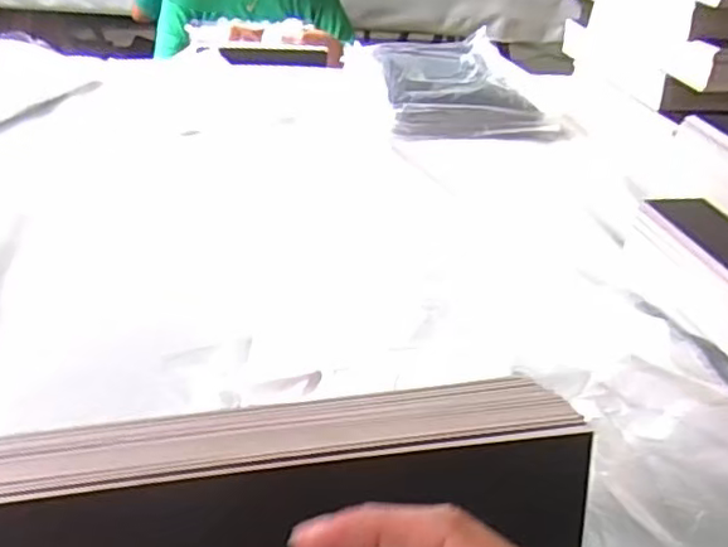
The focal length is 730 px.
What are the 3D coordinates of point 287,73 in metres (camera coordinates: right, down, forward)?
(-0.139, -0.364, 1.326)

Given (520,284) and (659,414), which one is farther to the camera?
(520,284)

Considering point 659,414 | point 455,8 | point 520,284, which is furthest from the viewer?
point 455,8

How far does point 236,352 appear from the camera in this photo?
63.3 centimetres

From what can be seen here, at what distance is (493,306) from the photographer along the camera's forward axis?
0.648 metres

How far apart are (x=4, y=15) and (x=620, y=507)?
2343 millimetres

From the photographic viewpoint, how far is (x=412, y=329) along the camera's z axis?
24.92 inches

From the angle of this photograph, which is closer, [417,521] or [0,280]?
[417,521]

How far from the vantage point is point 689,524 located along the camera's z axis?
0.468m

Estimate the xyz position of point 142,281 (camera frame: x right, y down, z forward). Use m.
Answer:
(-0.221, 0.008, 0.726)

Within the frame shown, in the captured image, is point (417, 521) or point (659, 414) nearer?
point (417, 521)

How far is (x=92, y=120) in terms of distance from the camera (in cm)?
109.5

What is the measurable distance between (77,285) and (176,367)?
0.164 meters

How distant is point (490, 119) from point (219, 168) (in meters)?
0.429

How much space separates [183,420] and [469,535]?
5.62 inches

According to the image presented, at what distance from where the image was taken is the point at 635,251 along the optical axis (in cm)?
72.8

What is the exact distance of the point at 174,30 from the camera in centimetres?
156.2

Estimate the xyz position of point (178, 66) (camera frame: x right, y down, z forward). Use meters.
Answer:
(-0.329, -0.366, 1.284)

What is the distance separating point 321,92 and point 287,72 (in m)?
0.125

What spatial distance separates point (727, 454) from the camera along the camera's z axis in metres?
0.510

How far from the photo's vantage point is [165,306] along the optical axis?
2.277ft

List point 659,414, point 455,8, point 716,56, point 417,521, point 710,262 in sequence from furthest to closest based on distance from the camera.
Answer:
point 455,8 > point 716,56 > point 710,262 > point 659,414 > point 417,521

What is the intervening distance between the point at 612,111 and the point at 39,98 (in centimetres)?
93.3
